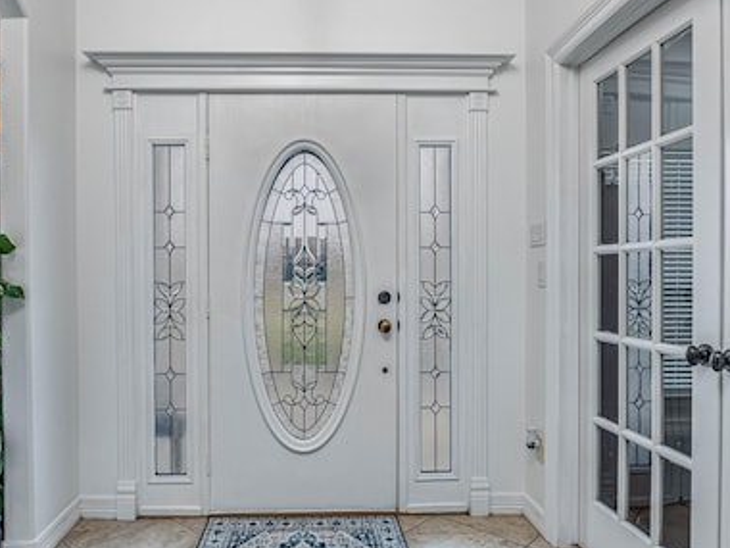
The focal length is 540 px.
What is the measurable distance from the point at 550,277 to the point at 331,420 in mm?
1205

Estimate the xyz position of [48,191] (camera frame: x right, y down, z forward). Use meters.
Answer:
(-1.34, -0.35, 2.22)

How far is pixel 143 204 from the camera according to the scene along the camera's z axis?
253 cm

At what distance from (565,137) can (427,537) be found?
72.2 inches

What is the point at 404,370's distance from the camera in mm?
2633

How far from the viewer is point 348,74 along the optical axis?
8.49ft

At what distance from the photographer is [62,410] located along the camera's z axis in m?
2.31

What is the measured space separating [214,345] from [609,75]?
203cm

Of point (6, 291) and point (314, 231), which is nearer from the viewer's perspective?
point (6, 291)

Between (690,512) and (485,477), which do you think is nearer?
(690,512)

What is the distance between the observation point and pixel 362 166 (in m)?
2.63

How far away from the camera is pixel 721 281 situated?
63.7 inches

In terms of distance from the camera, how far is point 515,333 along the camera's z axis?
2675mm

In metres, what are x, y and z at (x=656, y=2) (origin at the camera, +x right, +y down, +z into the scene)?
(0.94, -0.88, 1.84)

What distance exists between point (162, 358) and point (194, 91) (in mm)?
1288

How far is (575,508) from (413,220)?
145cm

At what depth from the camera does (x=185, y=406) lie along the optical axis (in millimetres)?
2561

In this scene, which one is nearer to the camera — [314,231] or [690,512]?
[690,512]

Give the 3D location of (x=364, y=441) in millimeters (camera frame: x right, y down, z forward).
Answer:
(-11, 812, 2610)

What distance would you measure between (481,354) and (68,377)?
1.93m

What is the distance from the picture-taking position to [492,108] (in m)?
2.67
